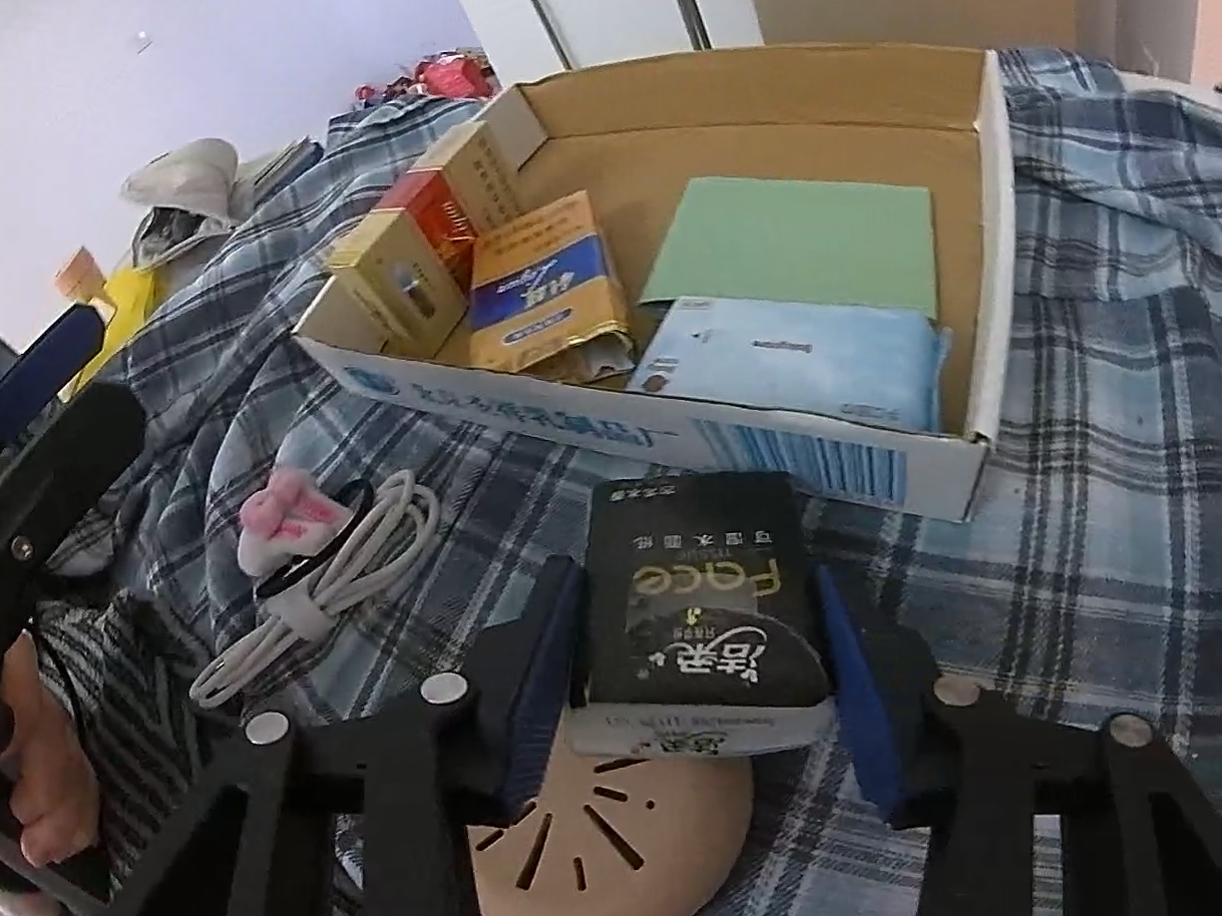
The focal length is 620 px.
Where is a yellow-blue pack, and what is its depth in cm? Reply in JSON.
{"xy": [545, 294], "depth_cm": 20.6}
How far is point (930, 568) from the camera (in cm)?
13.6
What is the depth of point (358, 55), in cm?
234.4
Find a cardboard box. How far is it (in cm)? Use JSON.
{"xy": [885, 112], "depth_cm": 23.4}
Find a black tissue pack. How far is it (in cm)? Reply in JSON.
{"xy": [702, 655], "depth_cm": 9.6}
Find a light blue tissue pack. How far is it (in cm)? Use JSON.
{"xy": [869, 366], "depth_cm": 14.3}
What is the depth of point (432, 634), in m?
0.162
